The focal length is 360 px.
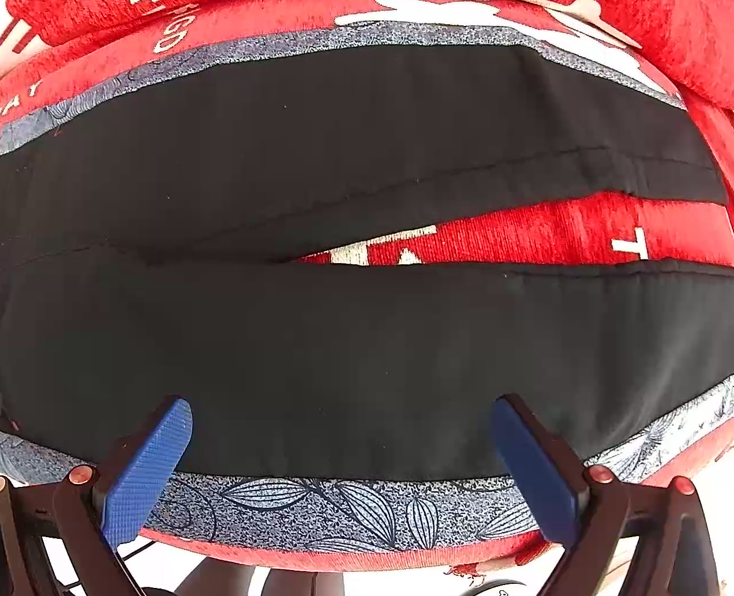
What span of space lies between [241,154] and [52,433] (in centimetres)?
27.3

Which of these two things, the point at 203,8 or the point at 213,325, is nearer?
the point at 213,325

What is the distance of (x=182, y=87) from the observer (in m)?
0.247

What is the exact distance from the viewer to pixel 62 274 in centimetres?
21.7

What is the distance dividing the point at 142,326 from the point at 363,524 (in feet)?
0.628

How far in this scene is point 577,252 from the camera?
21.4cm

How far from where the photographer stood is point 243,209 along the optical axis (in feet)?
0.730

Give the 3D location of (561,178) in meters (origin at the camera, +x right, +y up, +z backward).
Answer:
(0.140, 0.084, -0.216)

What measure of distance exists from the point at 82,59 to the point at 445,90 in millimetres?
444

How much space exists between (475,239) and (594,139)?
0.484 ft

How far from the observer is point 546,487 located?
2.79 inches

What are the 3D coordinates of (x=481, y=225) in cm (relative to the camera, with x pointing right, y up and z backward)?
(7.4, 4.6, -21.7)

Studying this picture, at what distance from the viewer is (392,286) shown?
0.656ft

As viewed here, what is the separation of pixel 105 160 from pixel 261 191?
0.170m

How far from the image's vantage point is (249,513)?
0.609 ft

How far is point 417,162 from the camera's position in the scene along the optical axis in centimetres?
22.1

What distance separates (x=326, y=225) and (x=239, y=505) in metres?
0.186

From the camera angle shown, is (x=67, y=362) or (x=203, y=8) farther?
(x=203, y=8)

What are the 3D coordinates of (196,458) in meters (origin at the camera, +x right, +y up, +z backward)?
(-0.102, -0.099, -0.184)

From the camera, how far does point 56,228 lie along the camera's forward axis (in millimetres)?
227

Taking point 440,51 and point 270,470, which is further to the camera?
point 440,51
